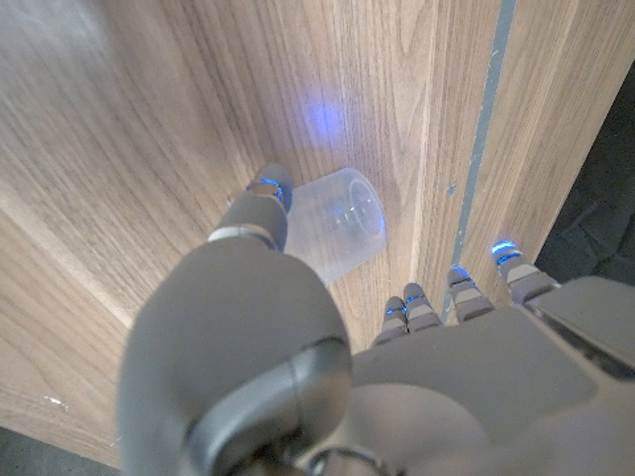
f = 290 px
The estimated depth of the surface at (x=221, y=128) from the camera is nineteen centimetres.
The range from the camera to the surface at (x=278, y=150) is twenty-two centimetres.
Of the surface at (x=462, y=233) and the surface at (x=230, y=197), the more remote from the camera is the surface at (x=462, y=233).
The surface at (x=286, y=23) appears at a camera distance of eighteen centimetres.
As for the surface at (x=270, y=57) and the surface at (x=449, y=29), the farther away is the surface at (x=449, y=29).
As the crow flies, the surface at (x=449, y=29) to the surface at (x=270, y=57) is fourteen centimetres.
